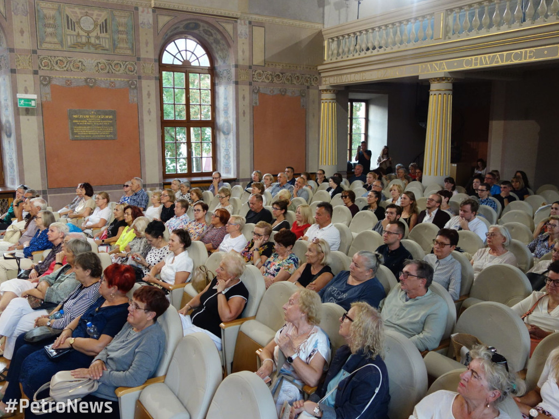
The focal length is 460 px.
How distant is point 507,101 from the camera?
33.4 ft

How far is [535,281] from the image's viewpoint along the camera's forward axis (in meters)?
3.58

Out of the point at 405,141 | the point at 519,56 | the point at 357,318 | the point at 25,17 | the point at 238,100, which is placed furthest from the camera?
the point at 405,141

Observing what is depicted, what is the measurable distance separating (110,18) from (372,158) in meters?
8.12

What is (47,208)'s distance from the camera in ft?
21.1

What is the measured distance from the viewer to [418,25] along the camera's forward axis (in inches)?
352

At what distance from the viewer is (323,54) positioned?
11.7 meters

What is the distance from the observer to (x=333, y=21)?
12.0 m

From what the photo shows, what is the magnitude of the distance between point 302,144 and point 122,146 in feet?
14.9

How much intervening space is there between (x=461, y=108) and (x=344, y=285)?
11251 mm

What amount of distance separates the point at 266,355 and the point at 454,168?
9309 mm

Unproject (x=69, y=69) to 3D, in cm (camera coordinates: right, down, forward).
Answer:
(-400, -267, 882)

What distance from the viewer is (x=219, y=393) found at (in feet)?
6.93

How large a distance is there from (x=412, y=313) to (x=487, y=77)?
294 inches

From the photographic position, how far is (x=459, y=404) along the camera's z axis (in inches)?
75.2

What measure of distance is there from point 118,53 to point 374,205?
634 cm

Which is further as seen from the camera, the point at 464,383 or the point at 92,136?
the point at 92,136

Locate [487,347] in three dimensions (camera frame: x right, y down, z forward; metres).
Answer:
(0.88, 0.58, 1.96)

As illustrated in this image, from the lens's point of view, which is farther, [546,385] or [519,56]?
[519,56]

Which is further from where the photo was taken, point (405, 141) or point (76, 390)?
point (405, 141)

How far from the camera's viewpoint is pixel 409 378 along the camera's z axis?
2.15m

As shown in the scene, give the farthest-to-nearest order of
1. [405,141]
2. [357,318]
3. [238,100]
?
[405,141] > [238,100] > [357,318]

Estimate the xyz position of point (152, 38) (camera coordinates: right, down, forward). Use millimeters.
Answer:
(-2634, -3548, 9592)
